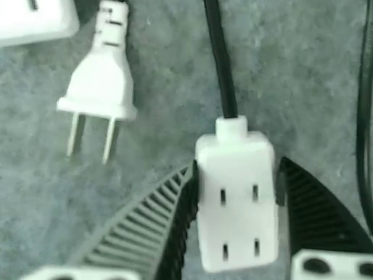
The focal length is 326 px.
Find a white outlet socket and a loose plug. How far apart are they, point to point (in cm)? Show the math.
White outlet socket: at (236, 217), depth ≈ 11.6 cm
Loose plug: at (98, 90), depth ≈ 10.7 cm
Difference in the image plane ≈ 6.3 cm
Depth difference = 11.6 - 10.7 = 0.9 cm
Distance = √(difference in the image plane² + depth difference²) = √(6.3² + 0.9²) = 6.4 cm
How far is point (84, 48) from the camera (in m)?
0.12
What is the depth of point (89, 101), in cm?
10.7
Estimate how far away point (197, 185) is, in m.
0.11
